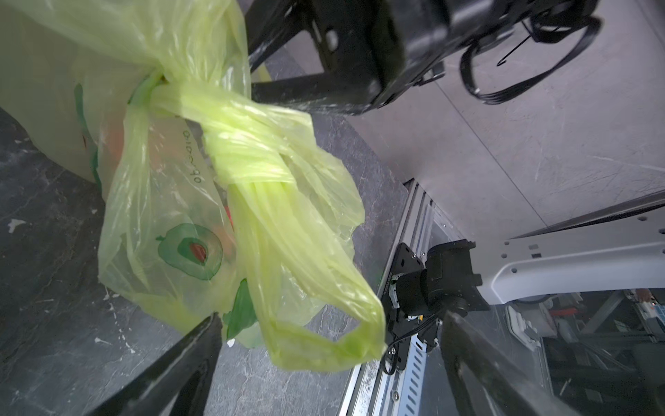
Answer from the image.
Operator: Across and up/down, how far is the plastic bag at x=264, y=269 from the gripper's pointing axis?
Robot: left by 2.8 cm / up by 2.1 cm
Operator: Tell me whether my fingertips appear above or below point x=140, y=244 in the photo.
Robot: below
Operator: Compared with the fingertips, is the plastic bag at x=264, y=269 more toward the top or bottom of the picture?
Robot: top
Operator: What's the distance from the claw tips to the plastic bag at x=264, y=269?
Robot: approximately 3.6 cm
